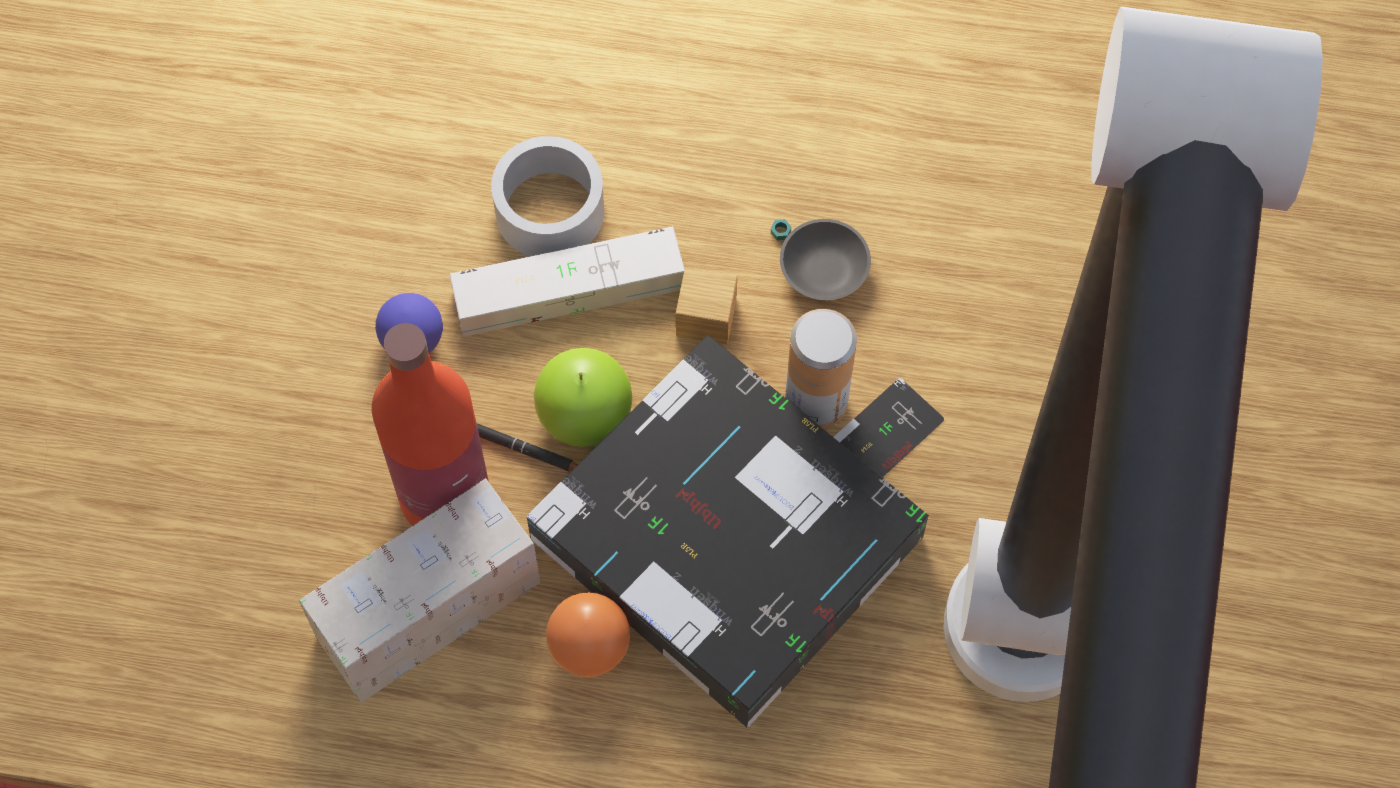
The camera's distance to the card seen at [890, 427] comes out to 6.6 feet.
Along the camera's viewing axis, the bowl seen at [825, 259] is 6.8 feet out.
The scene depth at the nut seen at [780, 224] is 6.8 feet.
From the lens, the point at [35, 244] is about 6.8 feet away.
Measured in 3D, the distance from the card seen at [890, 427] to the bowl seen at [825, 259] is 0.5 feet.
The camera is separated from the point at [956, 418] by 6.6 feet.
